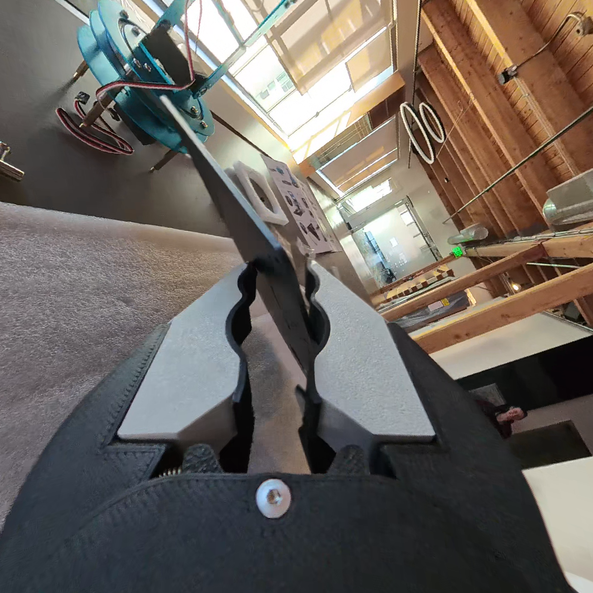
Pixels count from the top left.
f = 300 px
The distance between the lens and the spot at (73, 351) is 0.157 m.
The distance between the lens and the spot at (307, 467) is 0.296 m.
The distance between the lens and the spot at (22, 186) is 0.176 m.
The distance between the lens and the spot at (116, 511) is 0.048 m.
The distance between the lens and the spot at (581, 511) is 2.326 m.
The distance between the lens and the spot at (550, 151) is 4.048 m.
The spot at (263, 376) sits 0.300 m from the camera.
